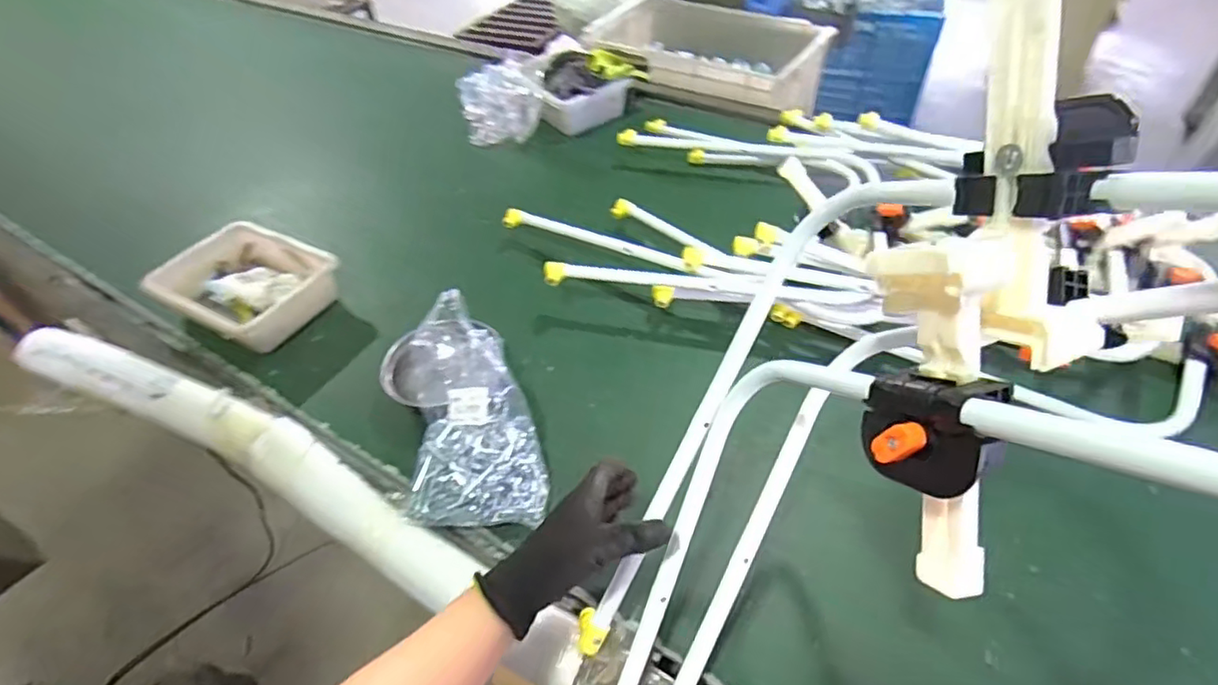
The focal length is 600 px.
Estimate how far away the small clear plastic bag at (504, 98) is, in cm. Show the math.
Edges: (457, 89), (543, 89)
True size ≈ 17.9 cm
Apparent size = 543 - 457 = 86 px
Distance = focal length * true size / apparent size = 600 * 17.9 / 86 = 124.9 cm
